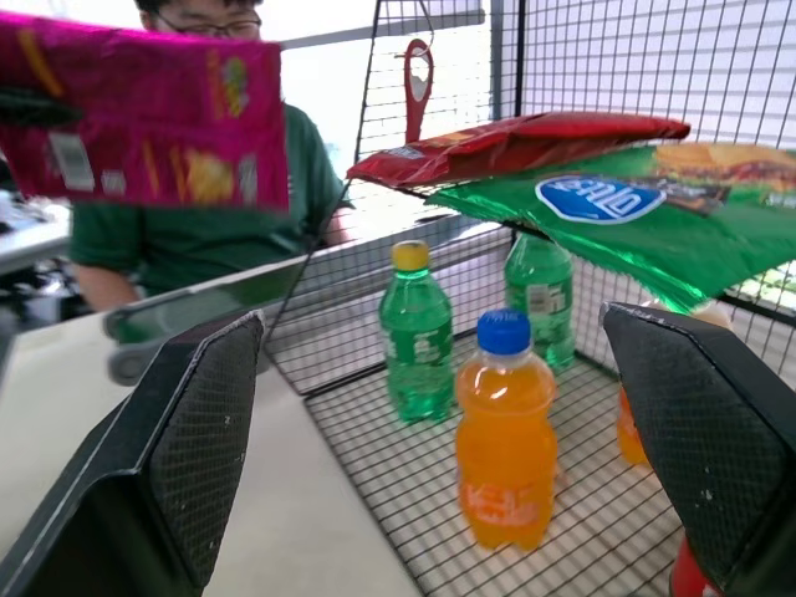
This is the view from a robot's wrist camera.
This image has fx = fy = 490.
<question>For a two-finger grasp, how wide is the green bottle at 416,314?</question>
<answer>5.6 cm</answer>
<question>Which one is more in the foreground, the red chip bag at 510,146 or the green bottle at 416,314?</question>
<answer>the red chip bag</answer>
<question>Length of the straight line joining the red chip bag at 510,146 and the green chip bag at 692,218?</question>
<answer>10.9 cm</answer>
